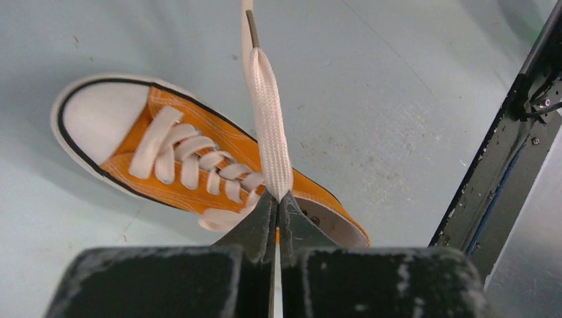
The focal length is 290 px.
If a curtain were drawn across the photo starting from the right edge, would the shoe be hidden before the centre is?
(a) no (b) yes

a

If you stood behind the camera looking the way it points, which hand would be on the side of the shoe: right or left?
(a) right (b) left

b

